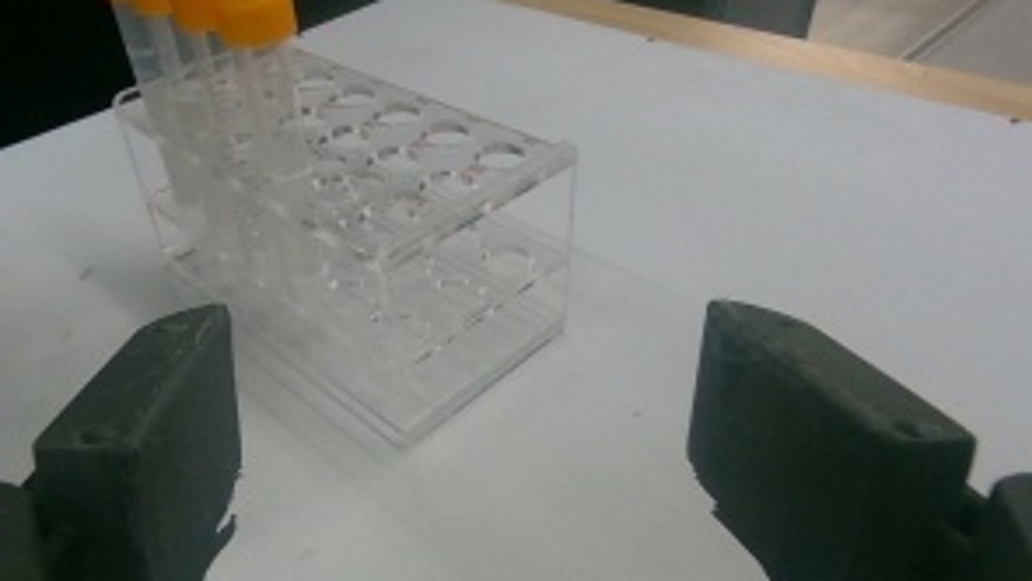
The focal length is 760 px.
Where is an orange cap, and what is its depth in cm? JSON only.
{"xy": [257, 22], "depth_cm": 19.7}
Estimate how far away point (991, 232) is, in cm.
30.3
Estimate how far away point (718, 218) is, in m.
0.32
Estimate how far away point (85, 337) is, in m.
0.29
